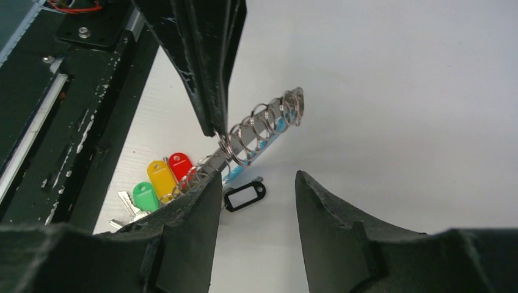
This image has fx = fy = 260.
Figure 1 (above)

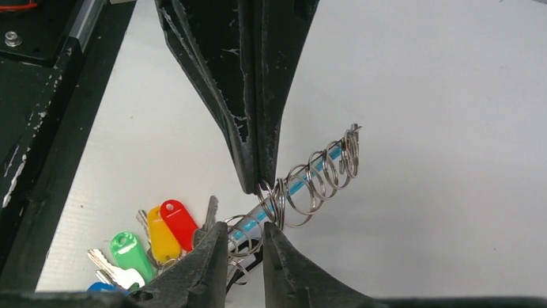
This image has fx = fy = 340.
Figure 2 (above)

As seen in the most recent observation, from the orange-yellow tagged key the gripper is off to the right.
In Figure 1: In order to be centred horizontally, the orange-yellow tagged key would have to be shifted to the right.
